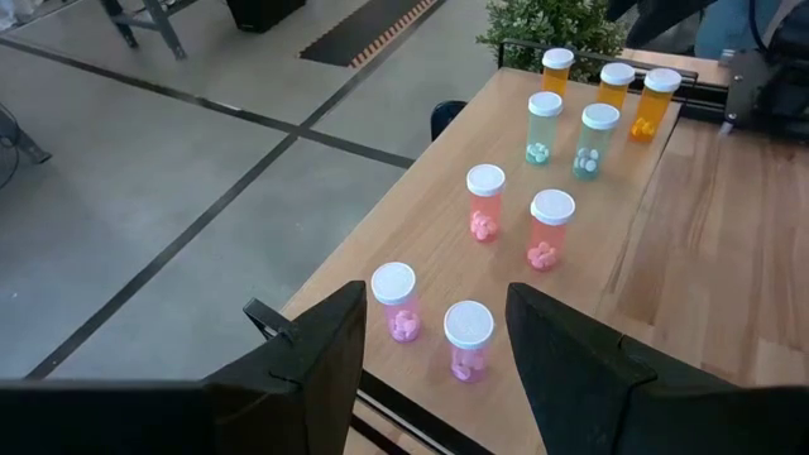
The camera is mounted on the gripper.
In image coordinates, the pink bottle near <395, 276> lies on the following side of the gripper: left.
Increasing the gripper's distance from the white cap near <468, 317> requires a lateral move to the left.
